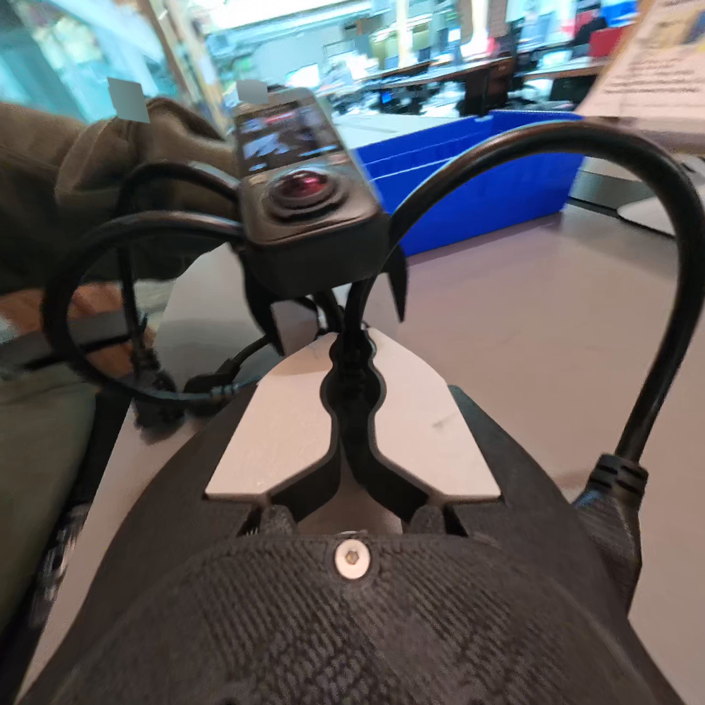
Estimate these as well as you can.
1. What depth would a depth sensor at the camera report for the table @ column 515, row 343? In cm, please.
The camera is 24.7 centimeters from the table @ column 515, row 343.
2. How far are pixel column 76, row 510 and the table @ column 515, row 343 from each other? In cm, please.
They're about 38.5 centimeters apart.
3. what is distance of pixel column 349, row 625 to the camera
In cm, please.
About 4.3 centimeters.
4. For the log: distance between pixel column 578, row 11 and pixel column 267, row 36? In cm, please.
Around 427.9 centimeters, point to point.
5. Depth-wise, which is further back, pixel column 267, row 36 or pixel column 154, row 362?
Farther: pixel column 267, row 36
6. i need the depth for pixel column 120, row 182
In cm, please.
Pixel column 120, row 182 sits about 18.2 centimeters away.
